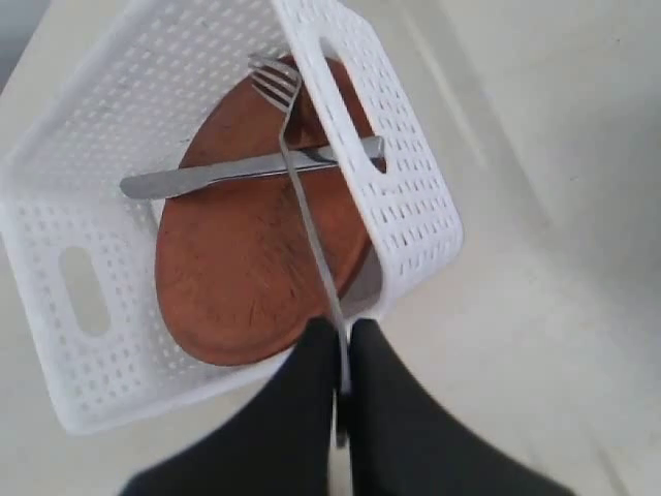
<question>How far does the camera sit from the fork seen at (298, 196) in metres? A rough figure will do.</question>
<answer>Approximately 0.22 m.</answer>
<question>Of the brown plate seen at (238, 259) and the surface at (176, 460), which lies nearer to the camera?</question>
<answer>The surface at (176, 460).</answer>
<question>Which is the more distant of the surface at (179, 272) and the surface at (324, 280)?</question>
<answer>The surface at (179, 272).</answer>
